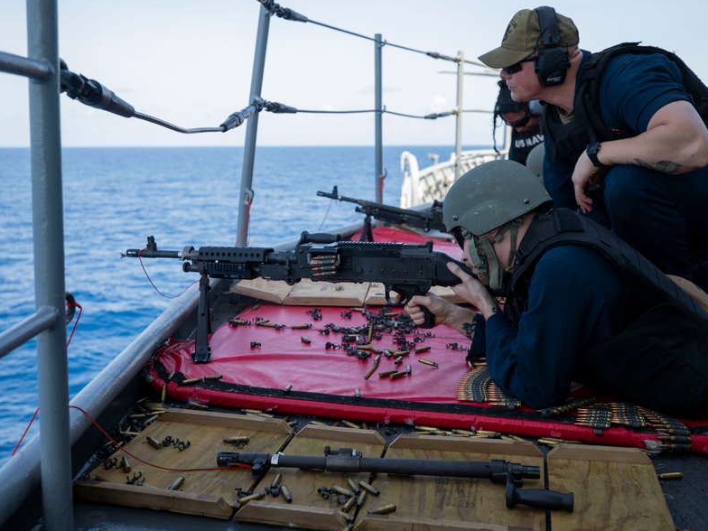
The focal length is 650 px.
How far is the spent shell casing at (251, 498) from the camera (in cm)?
242.4
